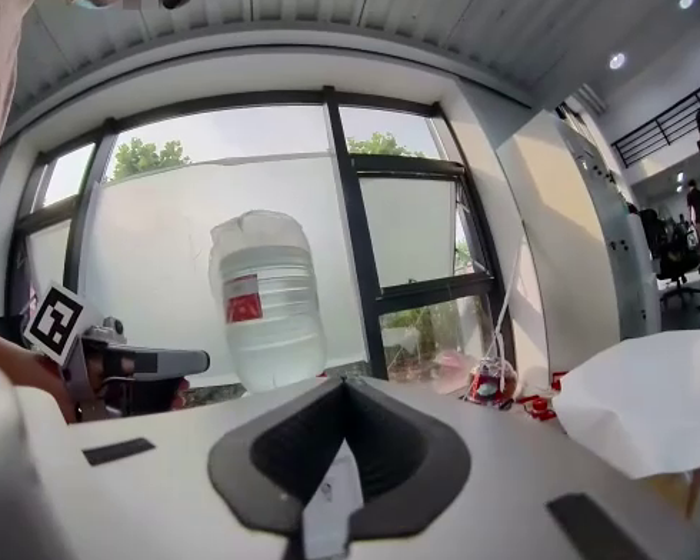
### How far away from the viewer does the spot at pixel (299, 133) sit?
1176 millimeters.

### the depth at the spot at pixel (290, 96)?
1179 millimeters.

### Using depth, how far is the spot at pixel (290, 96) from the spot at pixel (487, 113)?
1409 millimeters.

